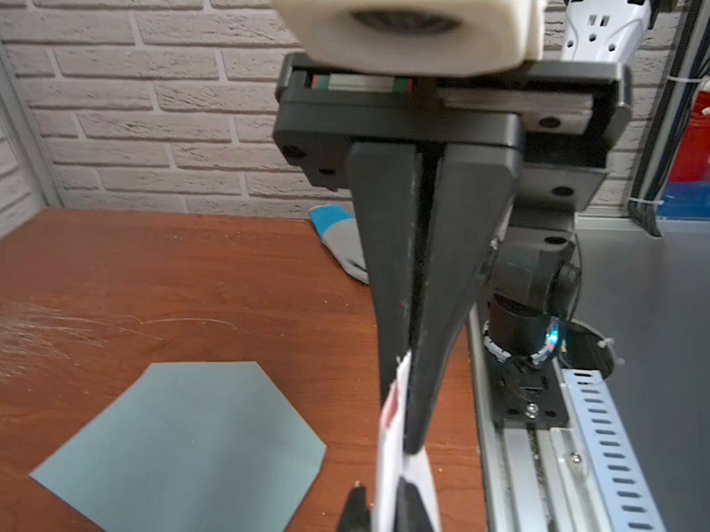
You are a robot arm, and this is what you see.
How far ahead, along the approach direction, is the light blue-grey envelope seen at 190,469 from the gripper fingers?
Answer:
~20.2 cm
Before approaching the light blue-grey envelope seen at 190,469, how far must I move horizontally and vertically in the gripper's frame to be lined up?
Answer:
16.4 cm left, 23.7 cm down
